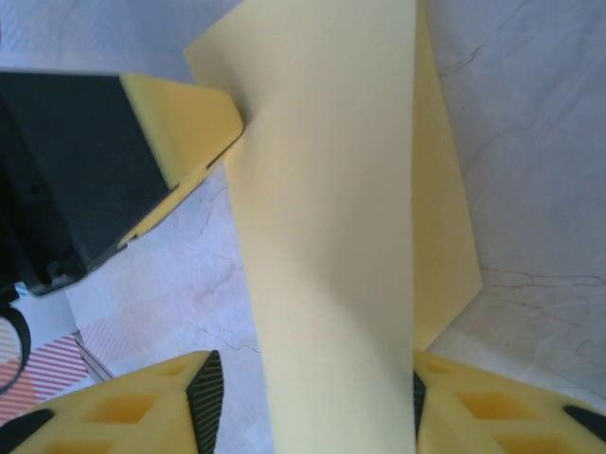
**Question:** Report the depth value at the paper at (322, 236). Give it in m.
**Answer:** 0.127 m

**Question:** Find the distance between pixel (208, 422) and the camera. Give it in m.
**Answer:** 0.084 m

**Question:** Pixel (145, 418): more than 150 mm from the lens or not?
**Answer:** Nope

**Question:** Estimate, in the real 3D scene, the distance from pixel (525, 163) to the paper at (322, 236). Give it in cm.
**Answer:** 6.5 cm

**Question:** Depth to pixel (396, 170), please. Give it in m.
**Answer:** 0.099 m

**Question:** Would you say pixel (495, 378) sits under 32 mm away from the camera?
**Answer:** Nope

